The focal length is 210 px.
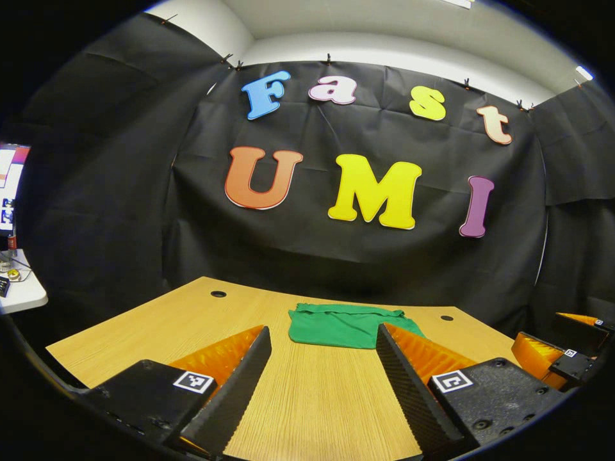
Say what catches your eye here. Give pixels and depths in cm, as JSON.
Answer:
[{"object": "folded green cloth shirt", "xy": [346, 326], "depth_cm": 51.2}]

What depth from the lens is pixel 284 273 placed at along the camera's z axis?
797 millimetres

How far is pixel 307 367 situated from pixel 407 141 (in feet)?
2.983

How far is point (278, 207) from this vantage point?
0.784 metres

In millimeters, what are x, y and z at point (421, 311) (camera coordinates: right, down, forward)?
(411, 340, 615)

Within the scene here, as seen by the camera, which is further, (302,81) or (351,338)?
(302,81)

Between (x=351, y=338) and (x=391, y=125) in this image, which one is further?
(x=391, y=125)

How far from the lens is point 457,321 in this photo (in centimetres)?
51.6

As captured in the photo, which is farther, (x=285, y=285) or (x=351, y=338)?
(x=285, y=285)

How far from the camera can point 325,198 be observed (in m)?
0.772

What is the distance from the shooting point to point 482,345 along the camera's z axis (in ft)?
1.088

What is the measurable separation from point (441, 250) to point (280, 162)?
2.508 ft

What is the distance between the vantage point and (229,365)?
3.24 inches

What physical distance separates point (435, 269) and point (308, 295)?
0.537 meters

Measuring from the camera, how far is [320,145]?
76.5cm

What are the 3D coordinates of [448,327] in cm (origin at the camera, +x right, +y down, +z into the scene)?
(44.1, 35.6, 47.3)

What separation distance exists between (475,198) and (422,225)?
0.283 metres

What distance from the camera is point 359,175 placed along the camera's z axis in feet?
2.417
